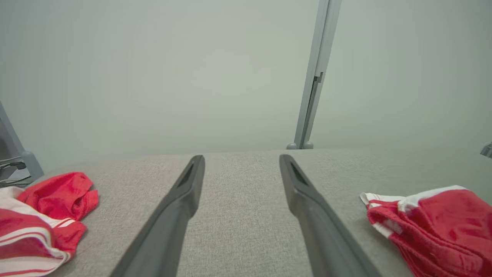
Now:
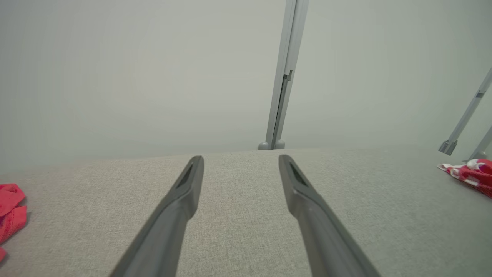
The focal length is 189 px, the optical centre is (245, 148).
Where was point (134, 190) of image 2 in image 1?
hidden
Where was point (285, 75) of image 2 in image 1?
[315, 77]
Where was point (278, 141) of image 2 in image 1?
[306, 143]
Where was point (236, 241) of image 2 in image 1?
[281, 228]
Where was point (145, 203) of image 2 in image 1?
hidden
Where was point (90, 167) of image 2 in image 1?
[142, 160]
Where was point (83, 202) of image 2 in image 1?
[142, 189]
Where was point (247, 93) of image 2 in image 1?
[277, 95]
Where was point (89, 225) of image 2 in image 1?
[150, 208]
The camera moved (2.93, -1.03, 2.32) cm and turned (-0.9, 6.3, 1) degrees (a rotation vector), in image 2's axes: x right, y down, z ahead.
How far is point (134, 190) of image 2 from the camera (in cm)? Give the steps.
In image 1: hidden, so can't triangulate
Depth ≈ 27.2 cm
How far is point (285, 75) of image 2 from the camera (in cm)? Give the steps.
In image 1: (315, 77)
Lens distortion: small
Without the rotation = (315, 77) rotated by (0.9, -6.3, -1) degrees = (291, 75)
Shift in x = 291 - 285 = 6 px, too small to triangulate
Depth ≈ 62.7 cm
